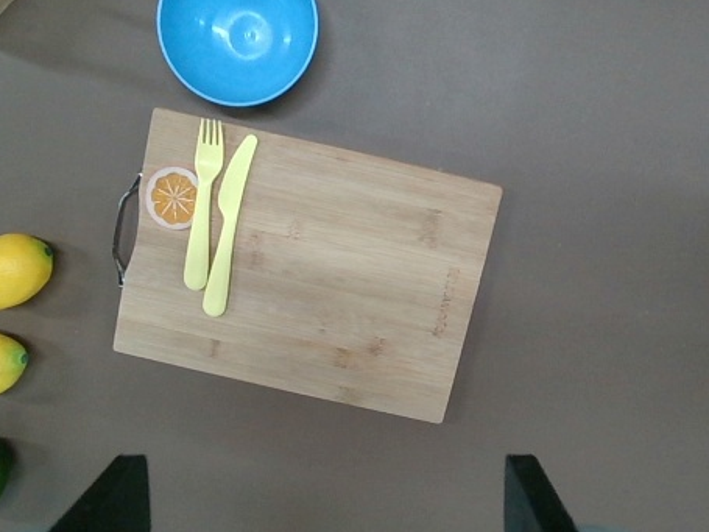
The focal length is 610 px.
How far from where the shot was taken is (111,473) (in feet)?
0.461

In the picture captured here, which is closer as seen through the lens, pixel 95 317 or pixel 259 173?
pixel 259 173

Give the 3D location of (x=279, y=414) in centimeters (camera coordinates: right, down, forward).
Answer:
(-7.4, 14.7, 60.8)

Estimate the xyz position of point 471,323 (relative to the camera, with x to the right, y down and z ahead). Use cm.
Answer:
(11.3, 5.6, 58.7)

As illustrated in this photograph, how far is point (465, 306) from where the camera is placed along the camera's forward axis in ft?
1.873

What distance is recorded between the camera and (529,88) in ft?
1.785

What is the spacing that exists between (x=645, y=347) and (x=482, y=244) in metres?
0.196

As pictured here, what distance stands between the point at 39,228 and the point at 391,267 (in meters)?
0.338

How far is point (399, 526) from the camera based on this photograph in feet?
2.061

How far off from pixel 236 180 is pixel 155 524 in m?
0.368

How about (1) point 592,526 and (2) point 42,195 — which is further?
(1) point 592,526

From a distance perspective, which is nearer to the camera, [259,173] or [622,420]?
[259,173]

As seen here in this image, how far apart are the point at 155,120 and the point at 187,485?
1.195 ft

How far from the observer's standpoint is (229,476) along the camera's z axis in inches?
24.51

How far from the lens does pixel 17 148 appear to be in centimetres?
56.6

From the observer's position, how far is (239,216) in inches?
22.03

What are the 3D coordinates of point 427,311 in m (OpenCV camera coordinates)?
(0.069, 0.042, 0.572)

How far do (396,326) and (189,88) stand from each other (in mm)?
294

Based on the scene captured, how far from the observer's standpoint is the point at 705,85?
539mm

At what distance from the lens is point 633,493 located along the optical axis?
0.614 m

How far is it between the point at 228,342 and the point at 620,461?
40.9cm
